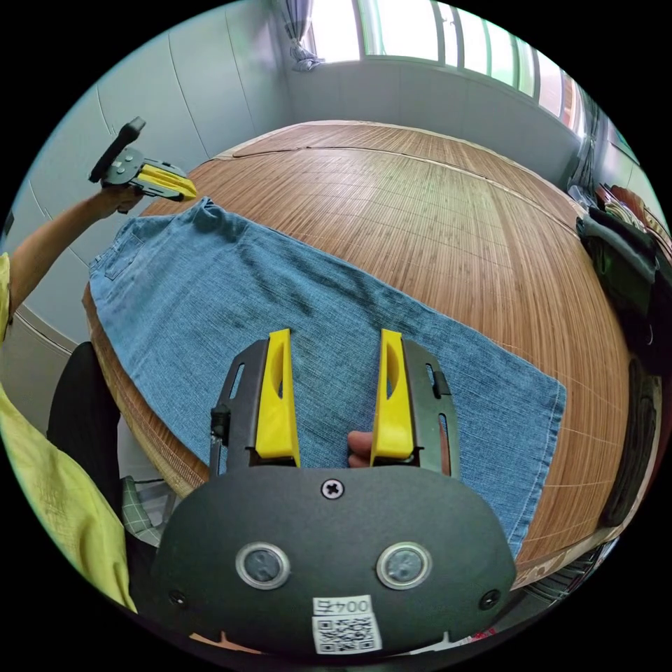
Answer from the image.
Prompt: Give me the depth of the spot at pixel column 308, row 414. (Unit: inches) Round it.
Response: Around 6 in.

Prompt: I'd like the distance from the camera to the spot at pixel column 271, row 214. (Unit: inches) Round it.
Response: Around 11 in.

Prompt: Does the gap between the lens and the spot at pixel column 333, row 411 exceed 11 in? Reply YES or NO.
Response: NO.

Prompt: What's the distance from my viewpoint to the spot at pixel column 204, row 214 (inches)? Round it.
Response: Around 11 in.

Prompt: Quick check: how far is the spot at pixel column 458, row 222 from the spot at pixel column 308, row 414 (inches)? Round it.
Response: Around 14 in.

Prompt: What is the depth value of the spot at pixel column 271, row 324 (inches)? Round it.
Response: Around 7 in.

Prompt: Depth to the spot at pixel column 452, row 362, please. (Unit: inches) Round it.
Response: Around 6 in.

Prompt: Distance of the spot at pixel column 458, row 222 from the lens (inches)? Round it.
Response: Around 10 in.

